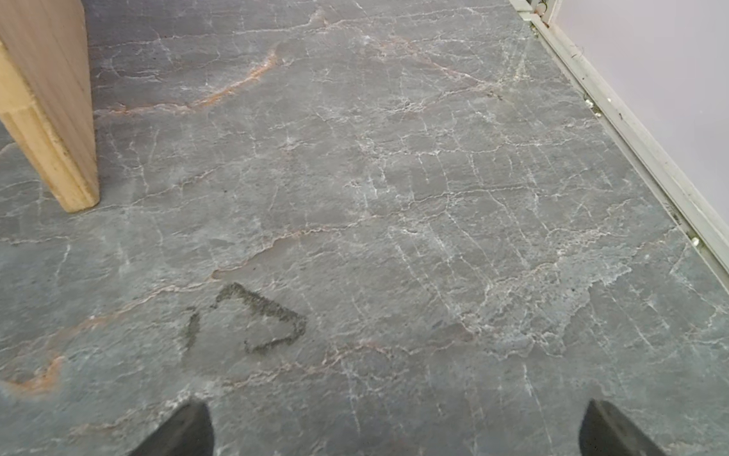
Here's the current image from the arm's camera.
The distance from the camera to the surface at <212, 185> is 9.2 inches.
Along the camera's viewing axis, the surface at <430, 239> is 8.7 inches out.
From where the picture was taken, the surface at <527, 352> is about 7.4 inches away.
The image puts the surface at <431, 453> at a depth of 6.5 inches.
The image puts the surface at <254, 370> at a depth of 7.1 inches.
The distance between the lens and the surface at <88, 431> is 6.6 inches.
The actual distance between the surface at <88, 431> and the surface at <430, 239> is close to 6.1 inches.
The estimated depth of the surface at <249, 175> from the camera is 9.4 inches.
